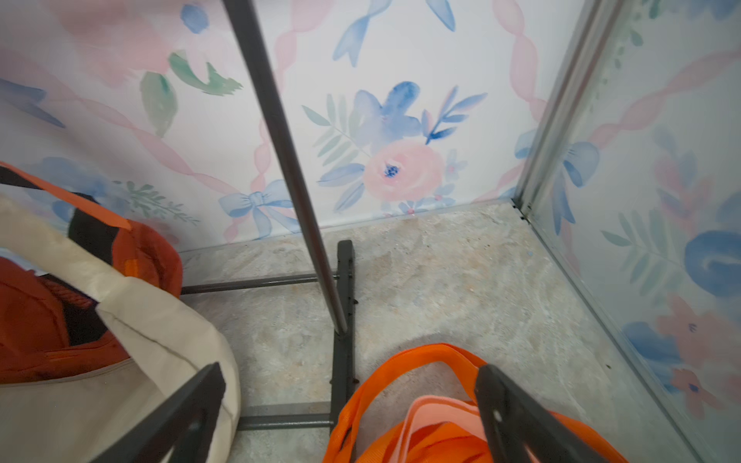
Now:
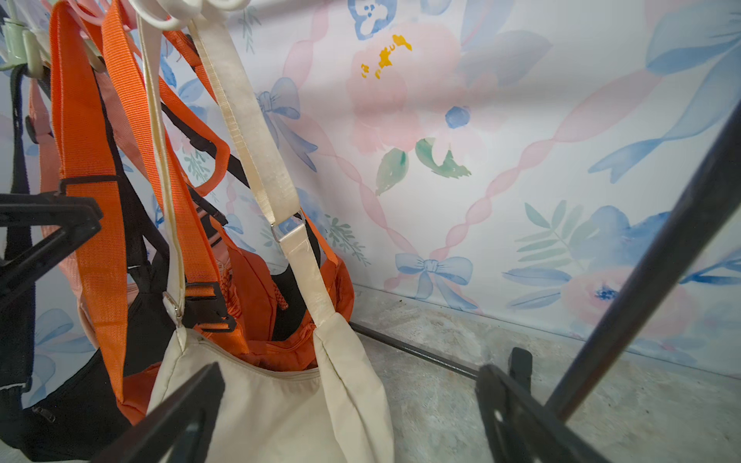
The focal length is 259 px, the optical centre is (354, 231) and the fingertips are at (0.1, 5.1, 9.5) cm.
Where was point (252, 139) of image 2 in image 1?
out of view
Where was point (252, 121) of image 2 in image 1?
out of view
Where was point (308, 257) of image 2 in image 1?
[26, 224]
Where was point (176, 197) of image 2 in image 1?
out of view
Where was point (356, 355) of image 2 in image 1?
[167, 309]
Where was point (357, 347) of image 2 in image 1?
[167, 301]
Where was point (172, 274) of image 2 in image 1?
out of view
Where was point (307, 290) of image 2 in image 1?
[60, 265]
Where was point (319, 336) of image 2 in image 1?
[106, 310]
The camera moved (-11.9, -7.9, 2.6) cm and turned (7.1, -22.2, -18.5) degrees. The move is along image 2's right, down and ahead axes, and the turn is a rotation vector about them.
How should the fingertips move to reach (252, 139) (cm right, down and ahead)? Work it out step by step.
In image 1: out of view, so can't triangulate
Depth ≈ 21.0 cm
Right of the camera ≈ -8.2 cm
Down from the camera ≈ -7.0 cm
From the fingertips = (right, down, depth) − fingertips = (-8.2, -7.0, 21.0) − (0.1, 5.1, 9.5) = (-8.3, -12.1, 11.5) cm
Between the fingers? no
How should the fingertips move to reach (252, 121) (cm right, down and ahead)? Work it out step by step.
In image 1: out of view, so can't triangulate
Depth ≈ 20.8 cm
Right of the camera ≈ -8.2 cm
Down from the camera ≈ -8.2 cm
From the fingertips = (right, down, depth) − fingertips = (-8.2, -8.2, 20.8) − (0.1, 5.1, 9.5) = (-8.3, -13.3, 11.3) cm
Between the fingers? no
